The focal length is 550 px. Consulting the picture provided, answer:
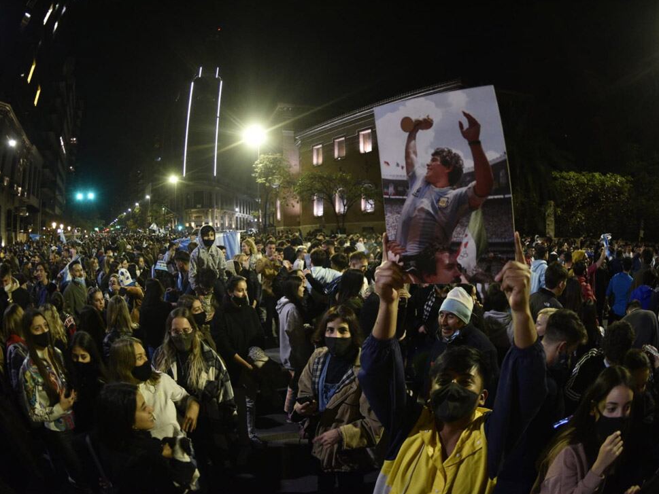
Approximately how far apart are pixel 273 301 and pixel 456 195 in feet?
27.9

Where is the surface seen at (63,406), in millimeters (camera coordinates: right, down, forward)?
(-2388, 1429, 4951)

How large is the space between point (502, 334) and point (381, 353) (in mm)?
3341

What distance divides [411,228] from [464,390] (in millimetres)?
828

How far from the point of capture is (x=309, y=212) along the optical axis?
5903cm

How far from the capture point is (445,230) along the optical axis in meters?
2.66

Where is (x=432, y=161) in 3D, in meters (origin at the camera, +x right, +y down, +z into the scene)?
(0.50, -0.42, 2.65)

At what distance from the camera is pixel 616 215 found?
29012 millimetres

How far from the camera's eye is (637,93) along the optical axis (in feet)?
110

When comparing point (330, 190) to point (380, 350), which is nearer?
point (380, 350)

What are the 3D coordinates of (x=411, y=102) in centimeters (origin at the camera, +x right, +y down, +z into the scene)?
(41, -71, 268)

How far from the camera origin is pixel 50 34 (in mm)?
75327

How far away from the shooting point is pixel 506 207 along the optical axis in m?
2.54

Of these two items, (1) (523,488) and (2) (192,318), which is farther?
(2) (192,318)

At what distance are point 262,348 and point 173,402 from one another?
2.01 metres

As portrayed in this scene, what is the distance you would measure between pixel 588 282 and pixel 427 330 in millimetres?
8132

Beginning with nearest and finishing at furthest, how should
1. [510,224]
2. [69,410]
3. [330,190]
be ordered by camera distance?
[510,224] < [69,410] < [330,190]

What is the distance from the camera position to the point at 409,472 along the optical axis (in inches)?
100

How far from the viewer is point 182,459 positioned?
393 cm

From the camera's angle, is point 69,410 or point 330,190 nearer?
point 69,410

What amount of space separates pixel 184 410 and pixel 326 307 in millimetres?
3385

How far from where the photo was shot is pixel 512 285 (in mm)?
2420

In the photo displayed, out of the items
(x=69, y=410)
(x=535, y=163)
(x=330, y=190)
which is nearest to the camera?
(x=69, y=410)
